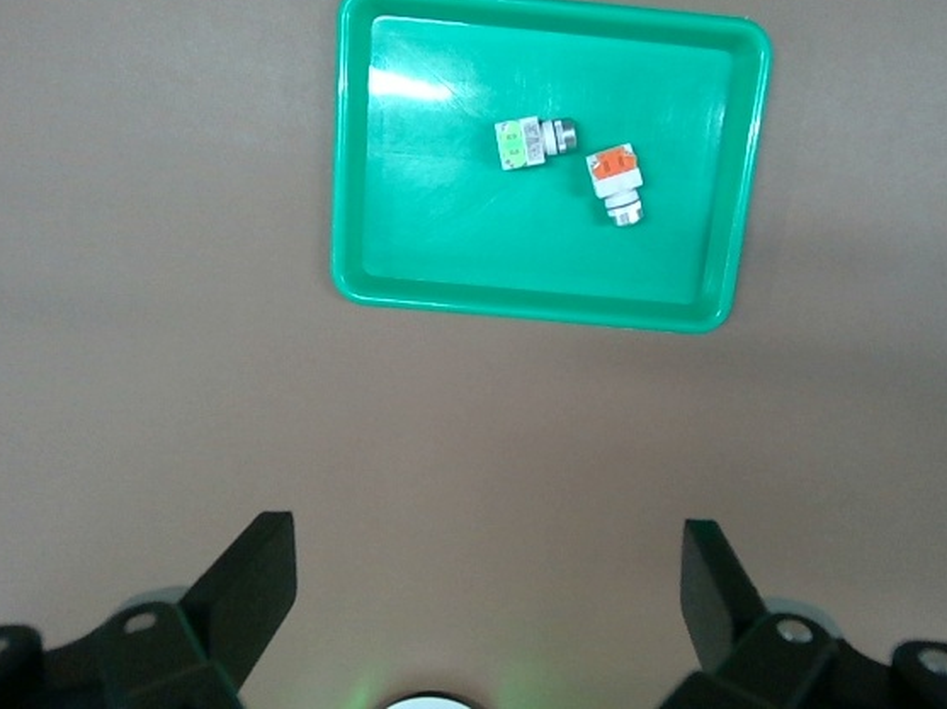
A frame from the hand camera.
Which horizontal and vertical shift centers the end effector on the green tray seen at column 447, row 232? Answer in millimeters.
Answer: 61 left and 92 up
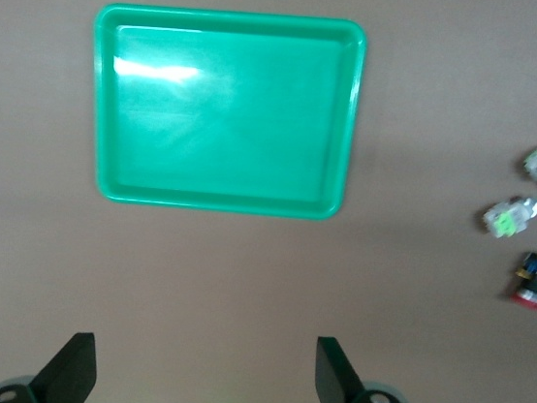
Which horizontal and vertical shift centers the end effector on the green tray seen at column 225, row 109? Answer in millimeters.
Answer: 4 right and 175 up
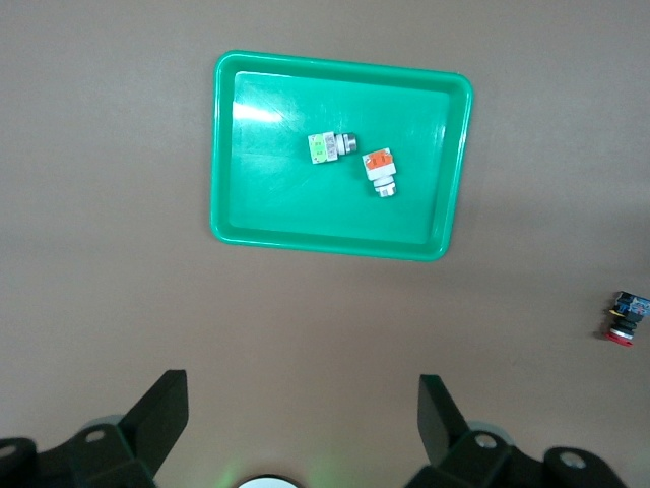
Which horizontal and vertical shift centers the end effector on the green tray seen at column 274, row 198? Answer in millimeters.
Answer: 67 left and 98 up
